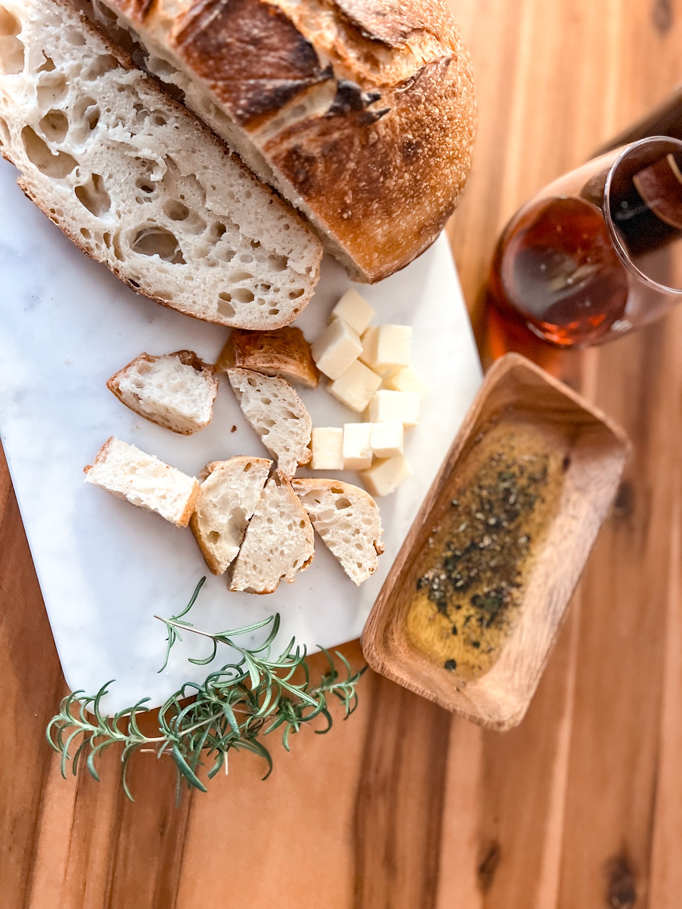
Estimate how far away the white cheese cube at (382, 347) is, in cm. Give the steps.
Edges: (359, 356), (410, 356)
True size: about 2.5 cm
Size in the image = 410 - 359 = 51 px
Focal length: about 760 px
Distance from the camera = focal length * true size / size in the image = 760 * 2.5 / 51 = 37.3 cm
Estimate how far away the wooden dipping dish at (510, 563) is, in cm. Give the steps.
Edges: (572, 391), (425, 698)
True size: about 17.5 cm
Size in the image = sqrt((572 - 425)^2 + (698 - 391)^2) = 340 px
Distance from the camera = focal length * true size / size in the image = 760 * 17.5 / 340 = 39.1 cm
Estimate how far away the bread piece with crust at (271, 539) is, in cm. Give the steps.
Edges: (280, 470), (235, 590)
True size: about 5.7 cm
Size in the image = sqrt((280 - 235)^2 + (590 - 470)^2) = 128 px
Distance from the camera = focal length * true size / size in the image = 760 * 5.7 / 128 = 33.8 cm
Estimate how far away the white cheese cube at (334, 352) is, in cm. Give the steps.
Edges: (353, 330), (318, 369)
True size: about 2.4 cm
Size in the image = sqrt((353 - 318)^2 + (369 - 330)^2) = 52 px
Distance from the camera = focal length * true size / size in the image = 760 * 2.4 / 52 = 35.1 cm
